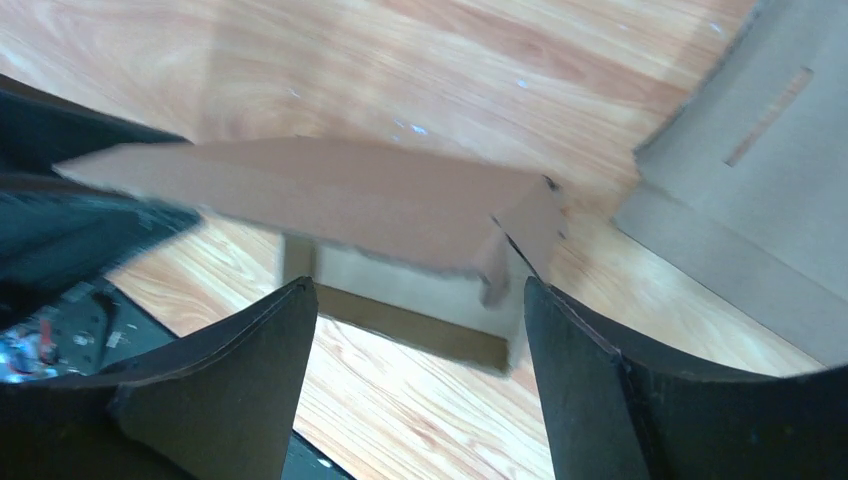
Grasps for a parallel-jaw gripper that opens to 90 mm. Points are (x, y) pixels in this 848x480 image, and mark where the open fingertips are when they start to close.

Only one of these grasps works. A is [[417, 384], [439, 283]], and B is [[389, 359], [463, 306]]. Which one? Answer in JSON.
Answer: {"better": "A", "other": "slips"}

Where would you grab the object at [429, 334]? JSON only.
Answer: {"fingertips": [[422, 364], [434, 306]]}

